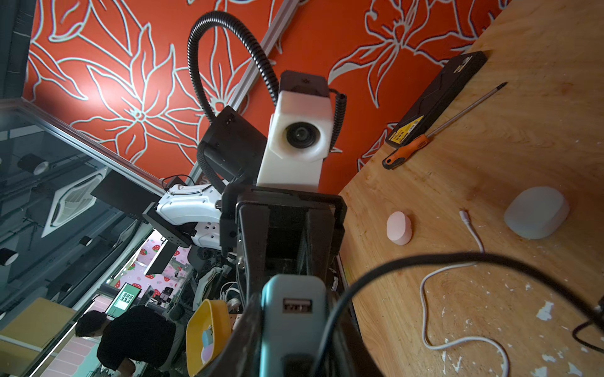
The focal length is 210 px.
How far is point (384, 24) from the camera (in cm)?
55.7
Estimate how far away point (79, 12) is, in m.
0.530
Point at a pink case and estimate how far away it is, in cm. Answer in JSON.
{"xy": [399, 227], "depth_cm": 39.3}
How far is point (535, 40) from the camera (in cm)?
39.2
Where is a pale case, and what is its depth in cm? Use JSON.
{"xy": [536, 212], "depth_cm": 24.3}
